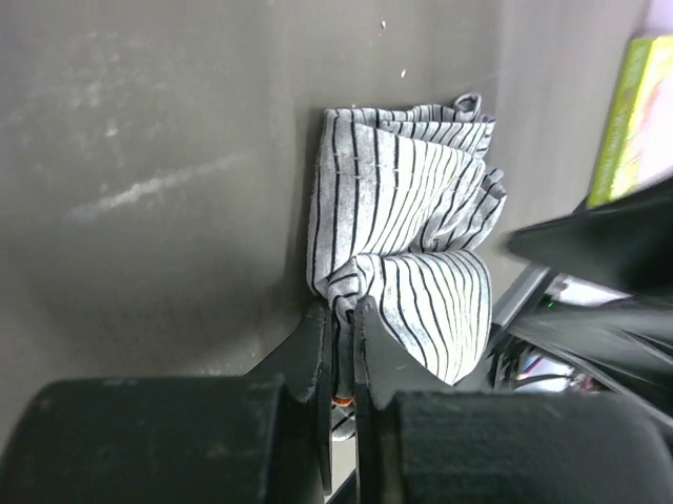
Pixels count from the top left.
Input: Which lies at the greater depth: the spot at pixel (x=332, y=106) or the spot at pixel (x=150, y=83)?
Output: the spot at pixel (x=332, y=106)
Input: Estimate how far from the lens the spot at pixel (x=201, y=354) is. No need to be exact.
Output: 12 cm
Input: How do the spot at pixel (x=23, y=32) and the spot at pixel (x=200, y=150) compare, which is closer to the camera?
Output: the spot at pixel (x=23, y=32)
